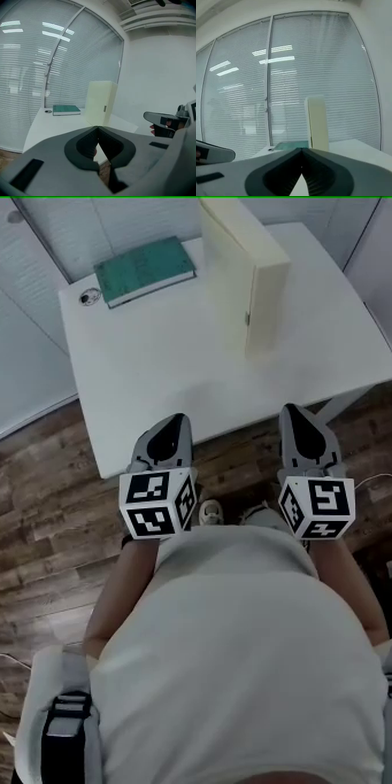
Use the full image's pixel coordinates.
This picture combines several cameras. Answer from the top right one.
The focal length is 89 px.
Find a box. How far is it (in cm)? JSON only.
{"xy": [317, 123], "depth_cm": 27.2}
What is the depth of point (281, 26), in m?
0.91
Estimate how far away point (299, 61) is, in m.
0.83
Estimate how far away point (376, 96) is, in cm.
73.1
